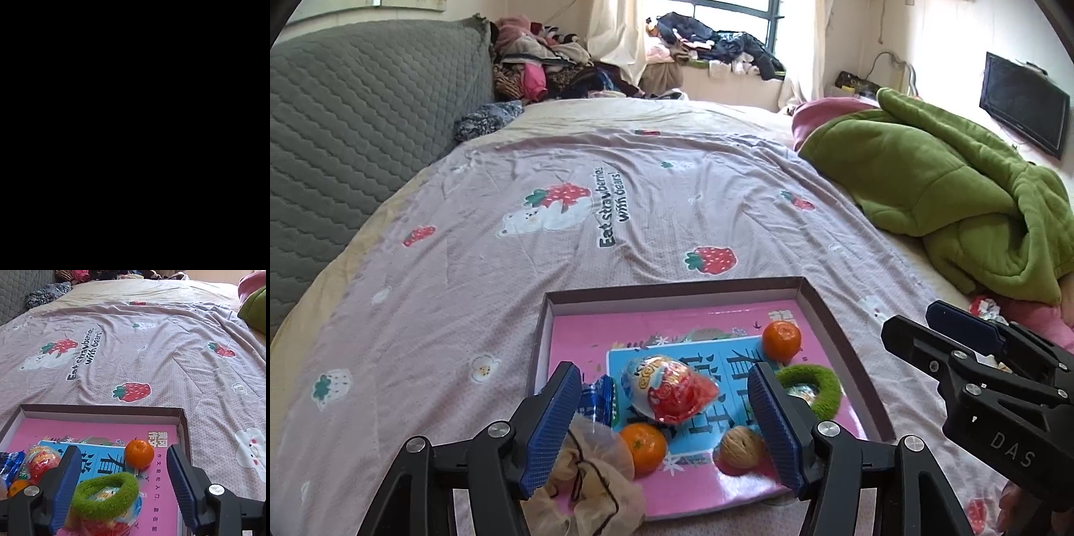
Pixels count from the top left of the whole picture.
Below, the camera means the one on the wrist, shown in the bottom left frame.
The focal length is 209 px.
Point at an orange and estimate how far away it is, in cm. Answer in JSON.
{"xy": [140, 453], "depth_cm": 25.8}
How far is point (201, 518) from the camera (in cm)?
6.6
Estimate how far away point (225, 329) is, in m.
0.57
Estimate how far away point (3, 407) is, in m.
0.39
